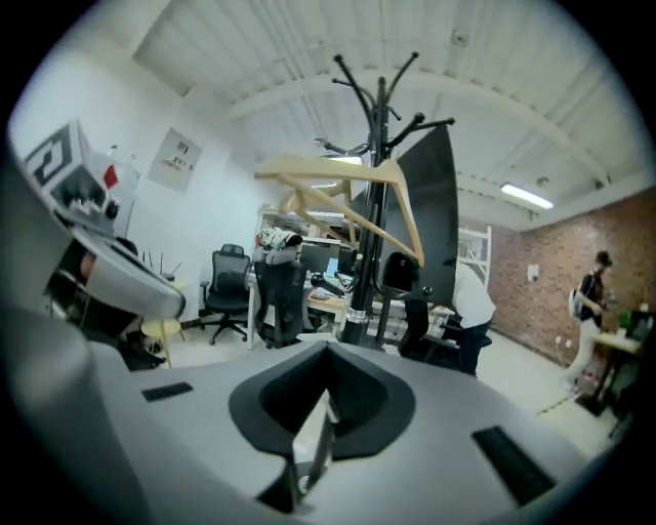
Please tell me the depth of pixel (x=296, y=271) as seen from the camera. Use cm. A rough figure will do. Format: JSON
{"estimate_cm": 110}
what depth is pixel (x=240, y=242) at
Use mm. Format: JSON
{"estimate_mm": 2431}
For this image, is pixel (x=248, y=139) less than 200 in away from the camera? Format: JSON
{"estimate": true}
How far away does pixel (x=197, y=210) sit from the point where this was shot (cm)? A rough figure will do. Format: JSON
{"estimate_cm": 150}
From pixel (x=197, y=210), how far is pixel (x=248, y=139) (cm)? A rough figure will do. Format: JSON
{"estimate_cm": 153}
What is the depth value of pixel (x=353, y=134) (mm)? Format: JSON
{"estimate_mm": 1846}
